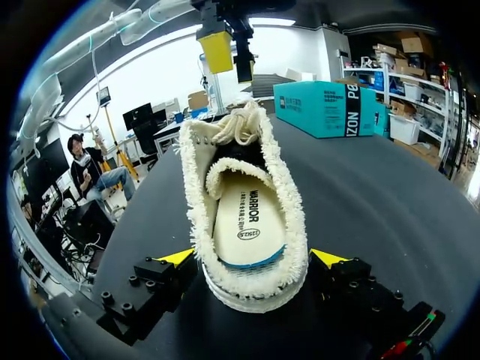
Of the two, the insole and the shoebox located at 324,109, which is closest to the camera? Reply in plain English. Closer: the insole
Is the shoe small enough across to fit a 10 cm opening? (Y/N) Y
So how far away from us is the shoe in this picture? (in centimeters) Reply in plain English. The depth is 11.7 cm.
